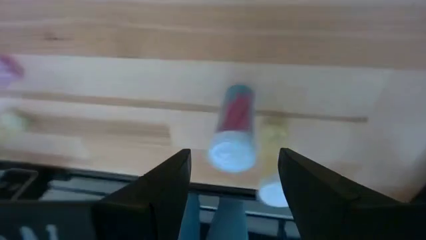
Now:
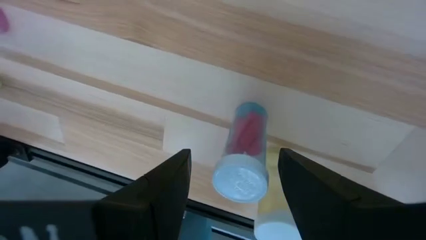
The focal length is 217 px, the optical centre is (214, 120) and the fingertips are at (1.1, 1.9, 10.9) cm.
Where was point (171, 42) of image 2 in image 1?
[153, 49]
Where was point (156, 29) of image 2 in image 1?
[137, 42]
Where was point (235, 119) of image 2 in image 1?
[224, 102]
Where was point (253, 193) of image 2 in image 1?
[246, 163]
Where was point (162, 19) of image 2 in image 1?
[139, 33]
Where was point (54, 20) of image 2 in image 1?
[54, 57]
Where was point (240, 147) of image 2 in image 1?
[229, 125]
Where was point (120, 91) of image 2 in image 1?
[124, 103]
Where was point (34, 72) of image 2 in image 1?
[50, 104]
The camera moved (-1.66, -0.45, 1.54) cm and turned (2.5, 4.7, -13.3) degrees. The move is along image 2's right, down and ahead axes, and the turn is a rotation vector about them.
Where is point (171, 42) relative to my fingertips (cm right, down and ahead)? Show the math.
Match in image 1: (153, 49)
Lens distortion: small
With the camera's turn undone = (153, 49) rotated by (-2.5, -4.7, 13.3) degrees = (152, 44)
Parallax in x = 152 - 171 = -19 px
Pixels from centre = 152 - 214 = -62 px
Depth = (focal length * move right - pixels from centre * move ahead) / parallax = (217 * (-1.66) - (-62) * 1.54) / (-19) = (-360.22 - (-95.48)) / (-19) = -264.74 / (-19) = 13.9 cm
Right of the camera = (x - centre x) * depth / focal length = (171 - 214) * 13.9 / 217 = -2.8 cm
Down from the camera = (y - centre y) * depth / focal length = (42 - 120) * 13.9 / 217 = -5.0 cm
Offset = (right, down, depth) - fingertips = (-2.8, -5.0, 13.9) - (1.1, 1.9, 10.9) = (-3.9, -6.9, 3.0) cm
Would closing now pinch that exact spot? no
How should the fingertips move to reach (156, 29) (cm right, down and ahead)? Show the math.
Match in image 1: (137, 42)
Lens distortion: small
With the camera's turn undone = (137, 42) rotated by (-2.5, -4.7, 13.3) degrees = (137, 33)
Parallax in x = 137 - 156 = -19 px
Pixels from centre = 137 - 214 = -77 px
Depth = (focal length * move right - pixels from centre * move ahead) / parallax = (217 * (-1.66) - (-77) * 1.54) / (-19) = (-360.22 - (-118.58)) / (-19) = -241.64 / (-19) = 12.7 cm
Right of the camera = (x - centre x) * depth / focal length = (156 - 214) * 12.7 / 217 = -3.4 cm
Down from the camera = (y - centre y) * depth / focal length = (29 - 120) * 12.7 / 217 = -5.3 cm
Offset = (right, down, depth) - fingertips = (-3.4, -5.3, 12.7) - (1.1, 1.9, 10.9) = (-4.5, -7.2, 1.8) cm
Would closing now pinch that exact spot? no
